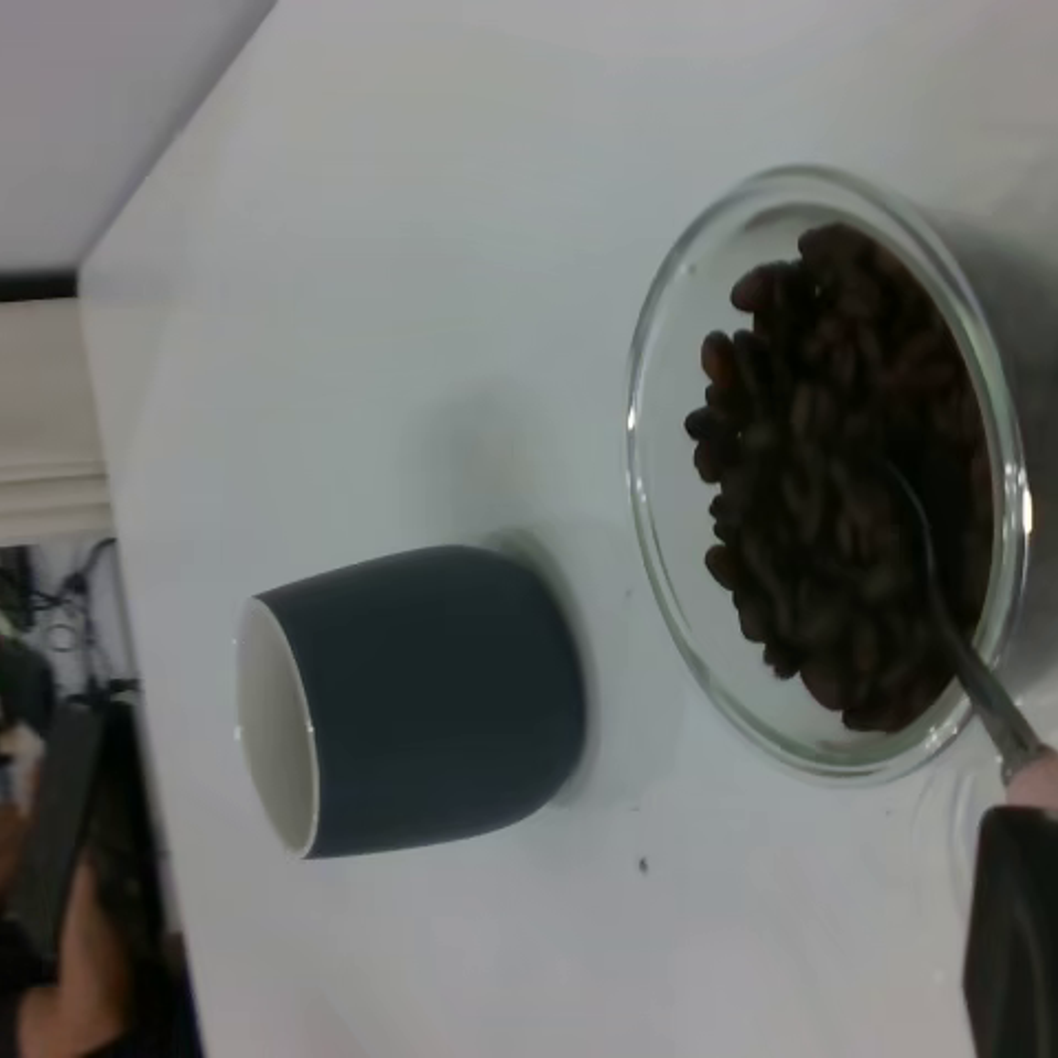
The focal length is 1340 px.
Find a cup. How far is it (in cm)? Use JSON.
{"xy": [411, 684], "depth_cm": 38.4}
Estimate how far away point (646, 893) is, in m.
0.409
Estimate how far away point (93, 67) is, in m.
0.632
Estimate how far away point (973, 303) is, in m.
0.178
